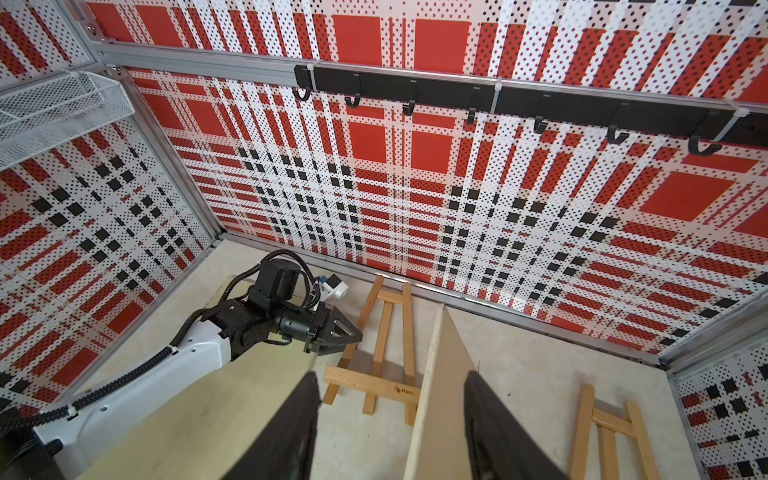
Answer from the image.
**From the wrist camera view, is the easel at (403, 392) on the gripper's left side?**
no

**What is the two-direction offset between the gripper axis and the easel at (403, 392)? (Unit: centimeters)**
2.9 centimeters right; 36.1 centimeters down

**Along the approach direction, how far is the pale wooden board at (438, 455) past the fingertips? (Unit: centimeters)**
6.8 centimeters

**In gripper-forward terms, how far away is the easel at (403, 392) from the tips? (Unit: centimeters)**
25.2 centimeters

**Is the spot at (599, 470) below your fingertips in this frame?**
yes

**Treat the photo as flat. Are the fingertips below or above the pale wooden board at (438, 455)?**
above

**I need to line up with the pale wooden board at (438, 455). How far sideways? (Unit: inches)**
1.7 inches right

